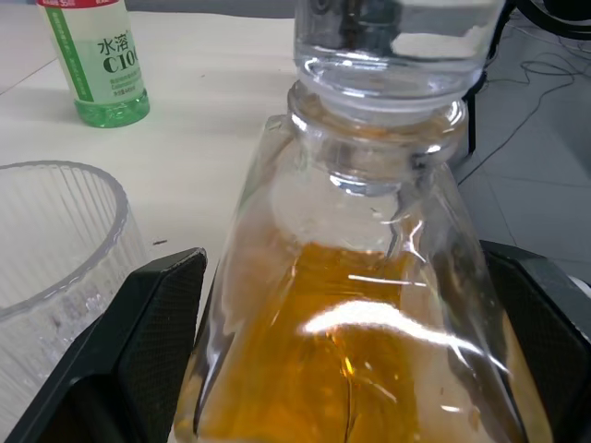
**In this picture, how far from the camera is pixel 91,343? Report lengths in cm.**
Somewhere near 6.0 cm.

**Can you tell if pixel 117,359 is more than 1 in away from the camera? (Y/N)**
Y

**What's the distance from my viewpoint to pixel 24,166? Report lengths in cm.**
It's about 12.8 cm away.

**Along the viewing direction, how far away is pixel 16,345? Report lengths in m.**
I'd say 0.091 m.

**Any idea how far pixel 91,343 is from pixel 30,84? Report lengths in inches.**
It comes to 17.0 in.

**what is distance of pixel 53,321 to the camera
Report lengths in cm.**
About 9.1 cm.

